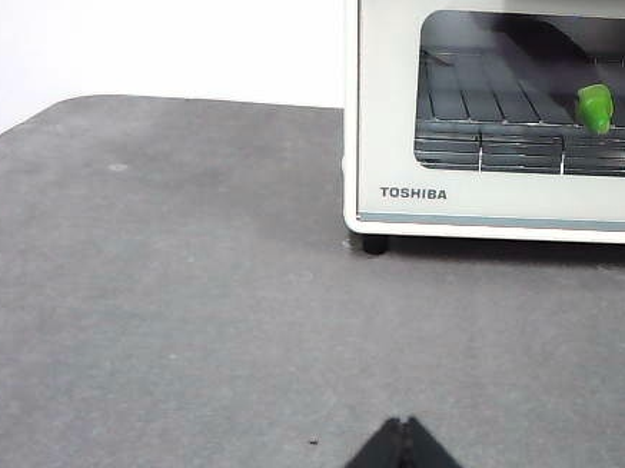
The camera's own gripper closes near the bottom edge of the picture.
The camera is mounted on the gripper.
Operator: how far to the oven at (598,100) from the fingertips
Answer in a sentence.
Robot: The oven at (598,100) is 315 mm away.
